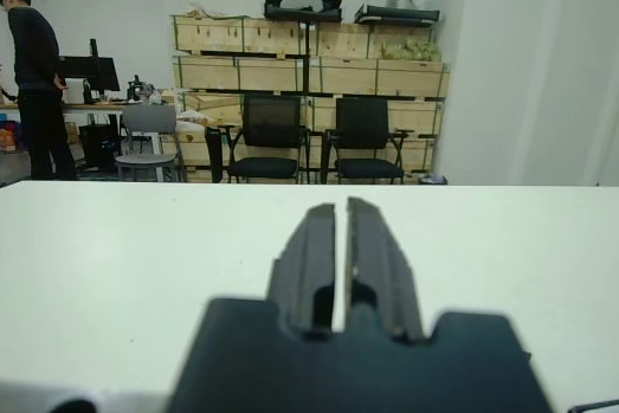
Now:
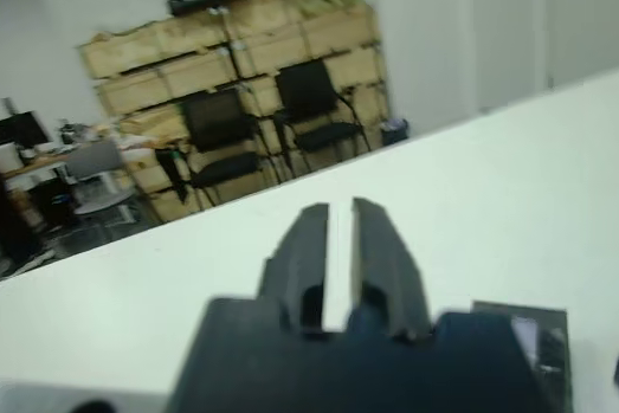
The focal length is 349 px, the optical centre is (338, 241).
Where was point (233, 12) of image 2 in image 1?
[320, 31]
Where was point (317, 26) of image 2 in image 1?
[391, 68]
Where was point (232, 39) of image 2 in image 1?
[311, 55]
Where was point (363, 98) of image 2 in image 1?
[413, 146]
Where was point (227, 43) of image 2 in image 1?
[305, 56]
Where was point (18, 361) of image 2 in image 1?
[9, 251]
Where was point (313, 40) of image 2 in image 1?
[383, 79]
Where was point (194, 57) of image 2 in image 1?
[272, 59]
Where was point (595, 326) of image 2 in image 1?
[559, 386]
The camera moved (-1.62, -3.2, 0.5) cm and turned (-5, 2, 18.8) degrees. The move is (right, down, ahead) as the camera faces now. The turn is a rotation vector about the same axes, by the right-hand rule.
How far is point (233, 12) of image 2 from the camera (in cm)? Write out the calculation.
Same point in image 1: (320, 31)
Lens distortion: small
Corrected for the turn = (320, 31) rotated by (5, -2, -18.8) degrees = (230, 7)
Parallax in y = 7 − 12 = -5 px, too small to triangulate
Estimated depth ≈ 249.1 cm
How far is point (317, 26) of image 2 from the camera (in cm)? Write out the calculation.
Same point in image 1: (391, 68)
Lens distortion: small
Corrected for the turn = (391, 68) rotated by (5, -2, -18.8) degrees = (315, 23)
Parallax in y = 23 − 26 = -3 px, too small to triangulate
Estimated depth ≈ 256.7 cm
